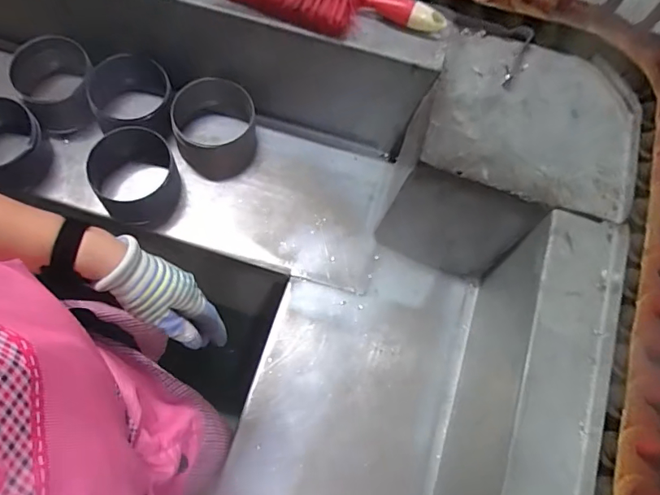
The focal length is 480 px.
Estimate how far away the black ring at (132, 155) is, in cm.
76.1
